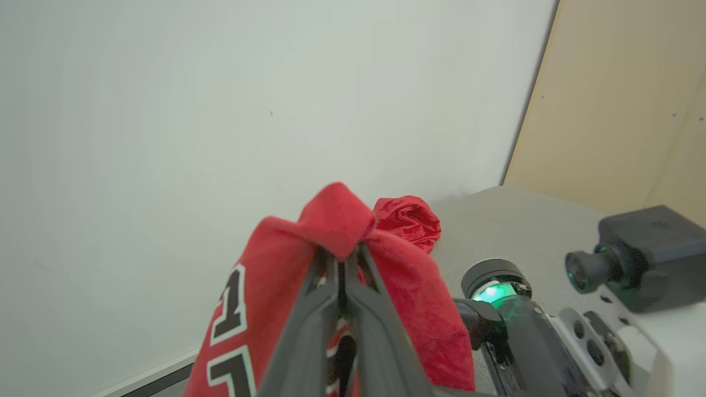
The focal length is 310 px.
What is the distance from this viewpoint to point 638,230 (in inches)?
5.22

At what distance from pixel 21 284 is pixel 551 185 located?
5.227ft

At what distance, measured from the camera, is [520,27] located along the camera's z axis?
1.245m

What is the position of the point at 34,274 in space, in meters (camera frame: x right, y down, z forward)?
(-0.482, 0.113, 0.412)

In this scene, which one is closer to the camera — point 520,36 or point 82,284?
point 82,284

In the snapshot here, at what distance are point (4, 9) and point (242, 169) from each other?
0.383 m

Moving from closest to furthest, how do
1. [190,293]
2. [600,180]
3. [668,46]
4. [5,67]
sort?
[5,67]
[190,293]
[668,46]
[600,180]

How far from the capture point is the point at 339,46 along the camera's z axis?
0.695m

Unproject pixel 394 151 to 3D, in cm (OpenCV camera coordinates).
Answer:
(11.9, -13.9, 93.6)

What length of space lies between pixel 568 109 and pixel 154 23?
135.4cm

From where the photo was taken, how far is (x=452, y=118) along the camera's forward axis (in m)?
1.102

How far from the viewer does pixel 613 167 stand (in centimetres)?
114.1

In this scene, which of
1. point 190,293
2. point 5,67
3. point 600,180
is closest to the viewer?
point 5,67

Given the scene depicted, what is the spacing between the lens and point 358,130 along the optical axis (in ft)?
2.657

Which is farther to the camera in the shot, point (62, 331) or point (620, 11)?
point (620, 11)

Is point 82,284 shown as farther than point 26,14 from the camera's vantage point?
Yes

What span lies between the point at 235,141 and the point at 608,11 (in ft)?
4.225

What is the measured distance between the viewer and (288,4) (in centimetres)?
58.9

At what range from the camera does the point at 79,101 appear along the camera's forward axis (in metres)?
0.408

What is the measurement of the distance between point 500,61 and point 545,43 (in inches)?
11.34

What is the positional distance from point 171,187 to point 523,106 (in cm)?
151.3

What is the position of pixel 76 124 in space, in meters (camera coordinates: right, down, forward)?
(-0.393, -0.108, 0.411)

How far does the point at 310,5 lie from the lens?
621mm
